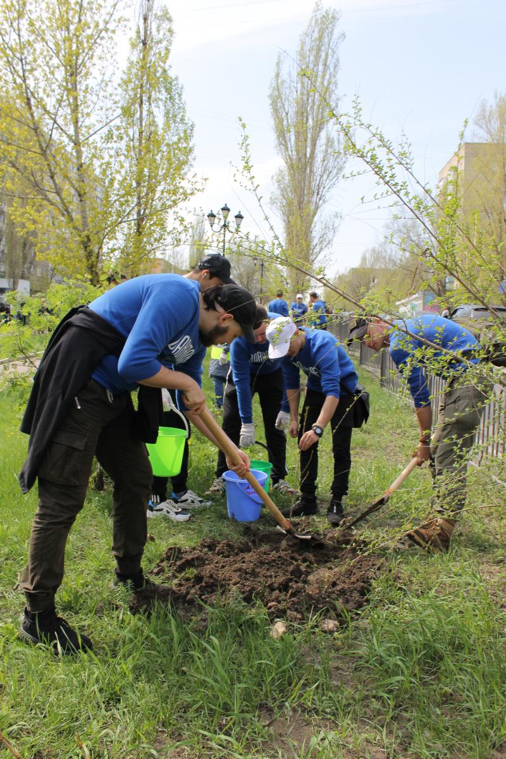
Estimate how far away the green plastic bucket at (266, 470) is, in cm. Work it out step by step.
Edges: (265, 460), (265, 491)
True size: about 25.5 cm
Size in the image = 491 - 460 = 31 px
Focal length: about 500 px
Depth = focal length * true size / size in the image = 500 * 25.5 / 31 = 411.3 cm
